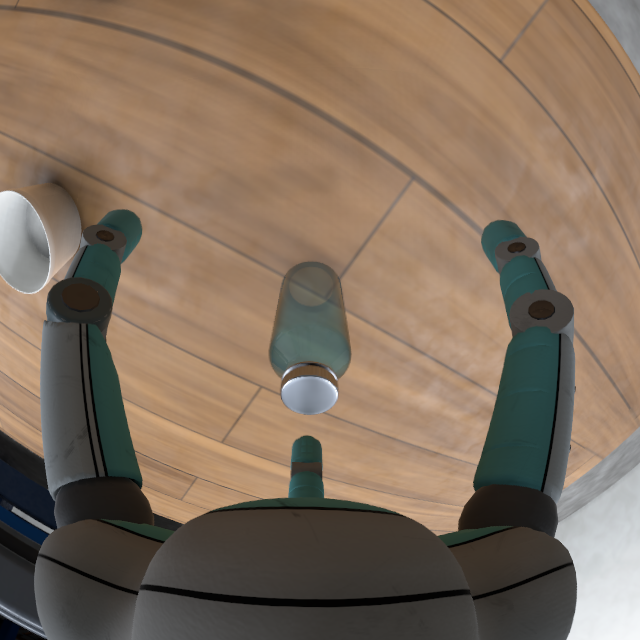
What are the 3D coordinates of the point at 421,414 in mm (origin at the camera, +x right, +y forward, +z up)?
(127, 377, -118)

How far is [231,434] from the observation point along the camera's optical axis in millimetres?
394

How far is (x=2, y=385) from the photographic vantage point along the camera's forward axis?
0.365 meters

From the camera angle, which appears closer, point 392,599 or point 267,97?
point 392,599

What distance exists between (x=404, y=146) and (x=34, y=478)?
4607mm

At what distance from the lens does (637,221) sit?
9.11 inches

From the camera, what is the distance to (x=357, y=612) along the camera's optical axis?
1.9 cm

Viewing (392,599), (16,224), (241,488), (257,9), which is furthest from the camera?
(241,488)

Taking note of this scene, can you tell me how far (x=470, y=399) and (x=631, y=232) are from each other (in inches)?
11.58

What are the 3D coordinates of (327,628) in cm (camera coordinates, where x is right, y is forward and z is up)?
(0.1, 1.7, -2.4)

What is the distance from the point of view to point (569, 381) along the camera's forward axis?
6.4 cm

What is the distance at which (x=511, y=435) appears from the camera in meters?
0.060

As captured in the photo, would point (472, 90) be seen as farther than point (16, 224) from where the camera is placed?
No

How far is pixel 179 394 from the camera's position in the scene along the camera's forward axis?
1.161 feet

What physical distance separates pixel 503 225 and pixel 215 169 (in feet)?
0.671

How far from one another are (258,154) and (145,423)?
0.374 m

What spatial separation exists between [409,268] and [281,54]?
0.204 metres

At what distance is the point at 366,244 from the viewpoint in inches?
10.22

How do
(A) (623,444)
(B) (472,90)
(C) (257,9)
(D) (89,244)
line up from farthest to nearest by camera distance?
(A) (623,444), (B) (472,90), (C) (257,9), (D) (89,244)

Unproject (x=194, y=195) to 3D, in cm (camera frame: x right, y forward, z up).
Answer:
(-10.1, 23.3, 10.0)

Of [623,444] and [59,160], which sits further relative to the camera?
[623,444]

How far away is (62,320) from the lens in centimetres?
6.9

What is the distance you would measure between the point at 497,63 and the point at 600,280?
266mm
